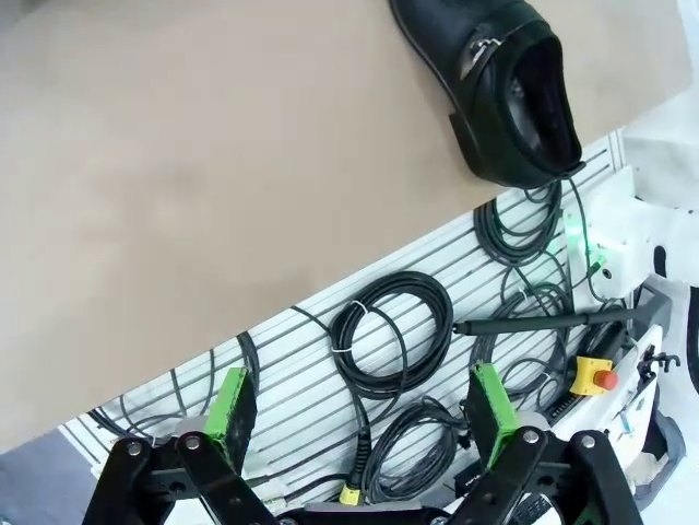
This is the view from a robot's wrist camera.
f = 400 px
the point at <498, 324> minus the shoe at <502, 88> depth ... 12.7 in.
depth at the point at <336, 211> ... 12.1 in.
camera depth of the point at <26, 139> ... 8.2 in.
estimated 3D distance, the shoe at <502, 88> to the point at <26, 139> ... 13.6 in.
the point at <652, 361> depth ... 29.0 in.
